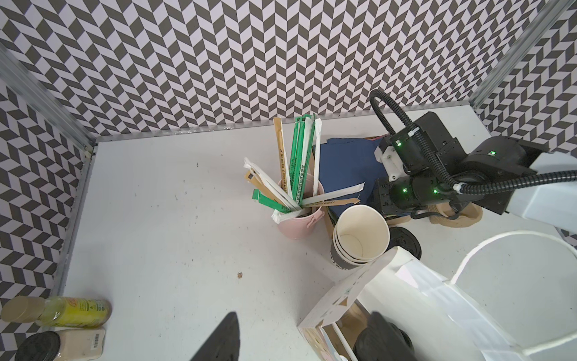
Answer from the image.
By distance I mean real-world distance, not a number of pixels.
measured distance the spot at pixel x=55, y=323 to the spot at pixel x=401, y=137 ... 56.0 centimeters.
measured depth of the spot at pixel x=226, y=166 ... 59.3 centimeters.
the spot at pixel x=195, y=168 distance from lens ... 58.4 centimeters.
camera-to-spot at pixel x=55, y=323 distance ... 32.5 centimeters.
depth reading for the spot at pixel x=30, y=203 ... 46.2 centimeters.
